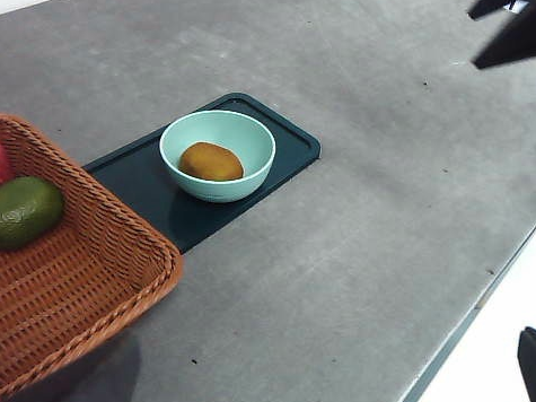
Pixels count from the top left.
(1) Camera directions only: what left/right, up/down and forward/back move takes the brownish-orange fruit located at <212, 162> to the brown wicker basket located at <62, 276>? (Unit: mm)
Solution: Left by 119 mm, down by 113 mm and back by 74 mm
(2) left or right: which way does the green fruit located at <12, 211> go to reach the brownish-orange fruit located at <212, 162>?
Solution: Right
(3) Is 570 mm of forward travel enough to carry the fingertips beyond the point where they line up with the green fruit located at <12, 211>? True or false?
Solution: True
